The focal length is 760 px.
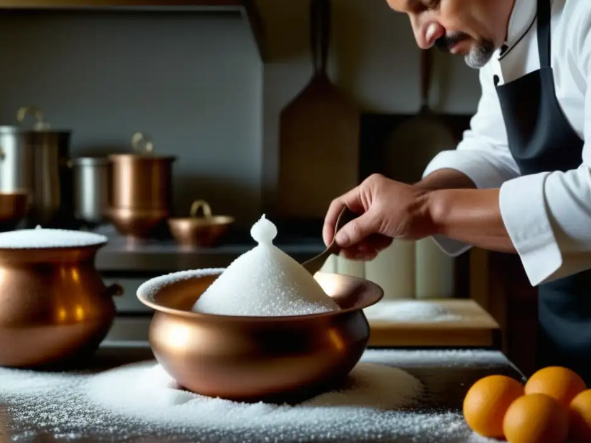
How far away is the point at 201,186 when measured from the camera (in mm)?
2685

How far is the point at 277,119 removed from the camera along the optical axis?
262cm

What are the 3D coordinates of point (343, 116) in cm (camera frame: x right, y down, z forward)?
(17, -36, 261)

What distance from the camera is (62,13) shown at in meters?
2.64

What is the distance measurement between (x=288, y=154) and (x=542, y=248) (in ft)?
5.58

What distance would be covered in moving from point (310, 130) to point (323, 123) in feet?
0.16

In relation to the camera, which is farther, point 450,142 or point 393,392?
point 450,142

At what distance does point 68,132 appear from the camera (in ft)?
7.81

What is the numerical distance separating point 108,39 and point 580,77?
1.90 meters

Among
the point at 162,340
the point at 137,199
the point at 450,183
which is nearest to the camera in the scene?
the point at 162,340

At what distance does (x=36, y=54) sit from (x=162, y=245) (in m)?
0.94

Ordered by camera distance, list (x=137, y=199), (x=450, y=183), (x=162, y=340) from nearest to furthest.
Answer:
(x=162, y=340)
(x=450, y=183)
(x=137, y=199)

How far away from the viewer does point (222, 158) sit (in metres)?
2.68

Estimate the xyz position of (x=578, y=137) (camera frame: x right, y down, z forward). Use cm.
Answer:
(46, -14, 123)

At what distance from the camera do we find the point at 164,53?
2651mm

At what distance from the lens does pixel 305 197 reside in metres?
2.63

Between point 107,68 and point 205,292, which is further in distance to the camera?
point 107,68

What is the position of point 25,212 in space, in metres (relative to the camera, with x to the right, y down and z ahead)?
(-0.79, -0.03, 2.20)

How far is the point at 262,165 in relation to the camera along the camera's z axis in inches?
104

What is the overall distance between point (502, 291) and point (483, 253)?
0.47 ft

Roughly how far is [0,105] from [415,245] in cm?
165

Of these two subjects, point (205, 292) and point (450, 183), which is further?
point (450, 183)

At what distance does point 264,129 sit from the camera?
2630 millimetres
